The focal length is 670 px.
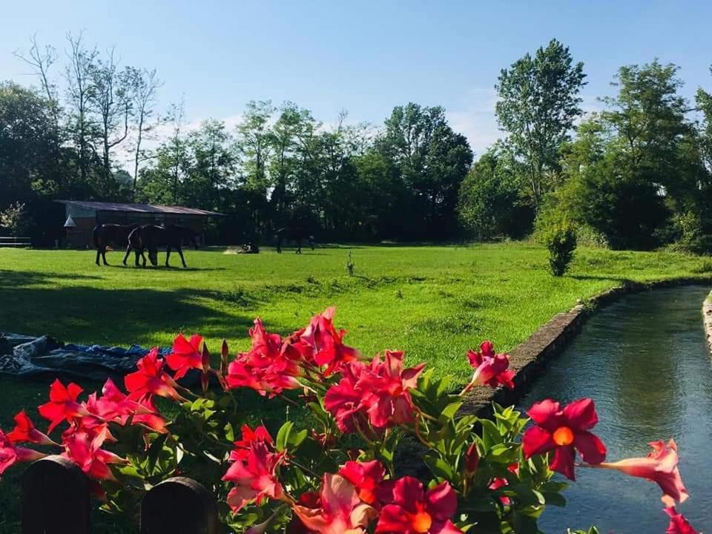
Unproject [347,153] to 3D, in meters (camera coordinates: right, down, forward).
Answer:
(-0.72, -9.61, 56.81)

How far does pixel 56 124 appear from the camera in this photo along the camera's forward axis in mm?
45719

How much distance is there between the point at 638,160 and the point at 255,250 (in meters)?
23.5

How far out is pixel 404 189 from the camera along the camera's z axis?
58281 millimetres

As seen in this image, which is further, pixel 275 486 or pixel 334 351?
pixel 334 351

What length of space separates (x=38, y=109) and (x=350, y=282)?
3710cm

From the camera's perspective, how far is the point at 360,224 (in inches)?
2210

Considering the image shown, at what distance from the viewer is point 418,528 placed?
108cm

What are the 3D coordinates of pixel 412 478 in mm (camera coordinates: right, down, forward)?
(95, 354, 1119)

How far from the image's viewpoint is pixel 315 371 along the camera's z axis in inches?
63.5

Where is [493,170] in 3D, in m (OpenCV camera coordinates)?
(11.96, -8.35, 58.12)

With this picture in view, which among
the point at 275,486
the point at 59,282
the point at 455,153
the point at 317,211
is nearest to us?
the point at 275,486

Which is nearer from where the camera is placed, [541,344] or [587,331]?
[541,344]

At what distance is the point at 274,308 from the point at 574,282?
9238mm

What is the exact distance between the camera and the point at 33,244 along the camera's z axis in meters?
38.5

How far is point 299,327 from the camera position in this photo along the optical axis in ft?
28.9

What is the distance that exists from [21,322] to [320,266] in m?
12.7

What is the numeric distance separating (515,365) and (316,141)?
163ft

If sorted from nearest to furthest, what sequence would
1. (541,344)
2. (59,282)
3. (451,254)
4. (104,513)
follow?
(104,513) < (541,344) < (59,282) < (451,254)

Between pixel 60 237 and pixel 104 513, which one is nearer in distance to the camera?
pixel 104 513

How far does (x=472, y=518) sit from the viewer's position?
131 centimetres

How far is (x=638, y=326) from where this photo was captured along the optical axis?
11.1 m

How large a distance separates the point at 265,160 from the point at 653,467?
182 feet
